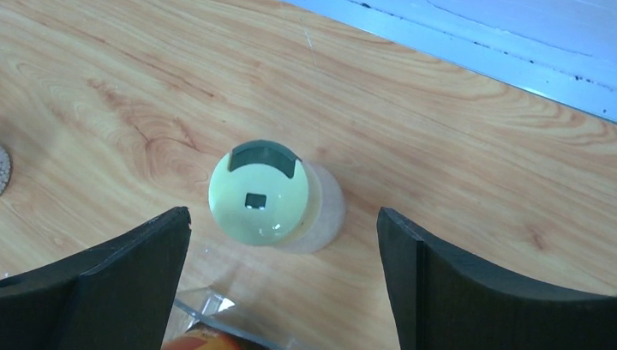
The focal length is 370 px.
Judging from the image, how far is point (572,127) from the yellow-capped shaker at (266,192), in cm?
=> 21.2cm.
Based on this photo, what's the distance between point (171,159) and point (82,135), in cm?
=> 9.1cm.
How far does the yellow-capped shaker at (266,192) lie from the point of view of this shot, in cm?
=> 16.2cm.
